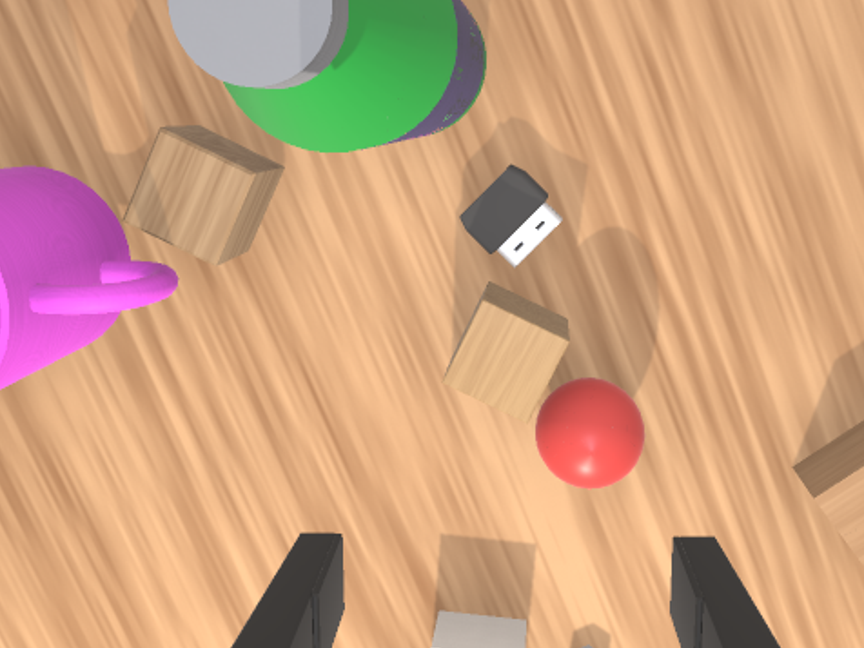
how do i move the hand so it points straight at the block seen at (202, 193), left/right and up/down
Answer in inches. 4.4 inches left and 2.3 inches up to line up with the block seen at (202, 193).
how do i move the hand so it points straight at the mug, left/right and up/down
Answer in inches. 6.4 inches left and 1.5 inches up to line up with the mug.
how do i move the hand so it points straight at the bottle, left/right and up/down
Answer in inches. 1.5 inches left and 4.0 inches up to line up with the bottle.
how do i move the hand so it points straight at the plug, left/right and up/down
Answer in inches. 0.0 inches right and 1.8 inches up to line up with the plug.
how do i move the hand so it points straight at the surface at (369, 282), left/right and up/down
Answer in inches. 2.3 inches left and 0.7 inches up to line up with the surface at (369, 282).
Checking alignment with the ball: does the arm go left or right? For the ball, it's right.
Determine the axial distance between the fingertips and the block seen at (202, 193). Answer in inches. 6.4 inches ahead.
